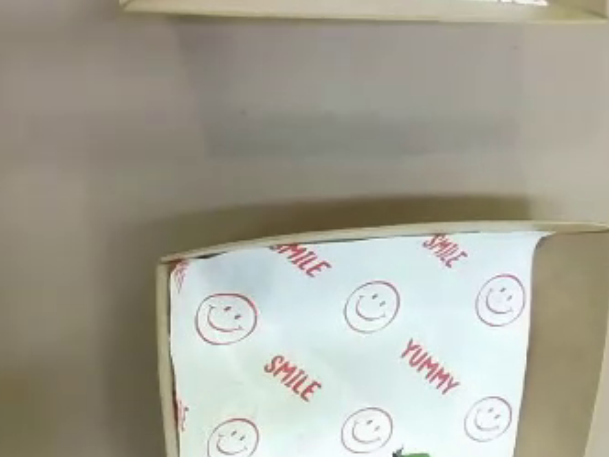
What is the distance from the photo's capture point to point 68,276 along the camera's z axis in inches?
7.20

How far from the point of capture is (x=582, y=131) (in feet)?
0.675

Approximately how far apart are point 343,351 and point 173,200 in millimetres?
71

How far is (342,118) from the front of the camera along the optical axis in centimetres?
18.9

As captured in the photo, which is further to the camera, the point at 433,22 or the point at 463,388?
the point at 463,388

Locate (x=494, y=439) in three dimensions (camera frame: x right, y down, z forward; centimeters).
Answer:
(7.0, 7.5, 22.6)

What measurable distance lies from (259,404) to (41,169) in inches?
3.86

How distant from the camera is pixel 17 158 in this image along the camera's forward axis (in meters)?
0.173

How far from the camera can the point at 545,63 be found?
19.8cm

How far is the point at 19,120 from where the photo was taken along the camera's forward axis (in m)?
0.171

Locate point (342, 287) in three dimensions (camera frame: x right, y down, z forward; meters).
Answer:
(0.011, 0.017, 0.198)

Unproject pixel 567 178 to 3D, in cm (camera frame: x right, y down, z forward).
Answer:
(8.7, -1.7, 20.8)

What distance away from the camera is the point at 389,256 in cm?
19.8

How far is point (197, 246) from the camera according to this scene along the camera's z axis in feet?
0.623

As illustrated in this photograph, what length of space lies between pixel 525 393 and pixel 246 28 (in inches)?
6.04

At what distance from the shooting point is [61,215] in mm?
179

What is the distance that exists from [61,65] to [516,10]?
0.413 feet

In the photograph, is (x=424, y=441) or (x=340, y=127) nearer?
(x=340, y=127)

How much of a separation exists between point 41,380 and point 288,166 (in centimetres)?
9.9

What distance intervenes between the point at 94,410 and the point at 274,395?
57 millimetres
